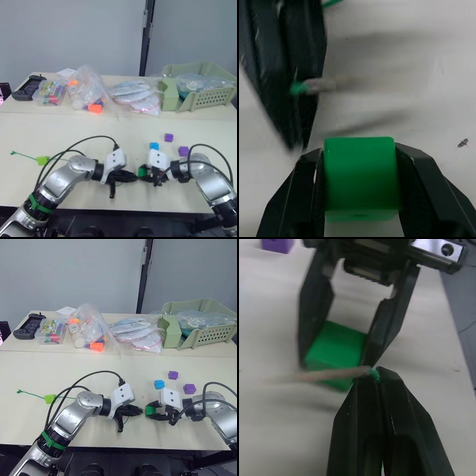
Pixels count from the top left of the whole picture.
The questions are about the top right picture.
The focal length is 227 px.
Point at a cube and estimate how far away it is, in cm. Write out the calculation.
Position in the image: (360, 176)
Edge pixels: (326, 179), (397, 177)
Apparent span = sqrt((397 - 326)**2 + (179 - 177)**2) = 71 px
Real span ~ 2.5 cm
Distance from the camera = focal length * real span / apparent span = 227 * 2.5 / 71 = 8.0 cm
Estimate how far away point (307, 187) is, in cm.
6.6
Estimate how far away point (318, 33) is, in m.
0.08
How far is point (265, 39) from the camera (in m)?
0.07
